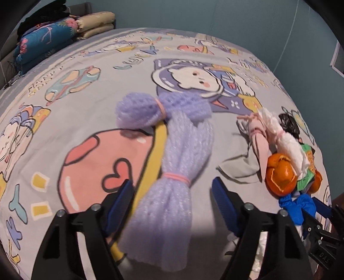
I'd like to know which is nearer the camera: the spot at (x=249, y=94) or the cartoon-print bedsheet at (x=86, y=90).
The cartoon-print bedsheet at (x=86, y=90).

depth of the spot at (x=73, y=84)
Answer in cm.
23.2 cm.

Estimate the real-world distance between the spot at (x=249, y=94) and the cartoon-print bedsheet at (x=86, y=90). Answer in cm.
37.7 cm.

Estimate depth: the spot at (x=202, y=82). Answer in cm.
26.9 cm.

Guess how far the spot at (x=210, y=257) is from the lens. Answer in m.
0.089 m.

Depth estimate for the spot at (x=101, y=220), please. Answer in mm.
65 mm.

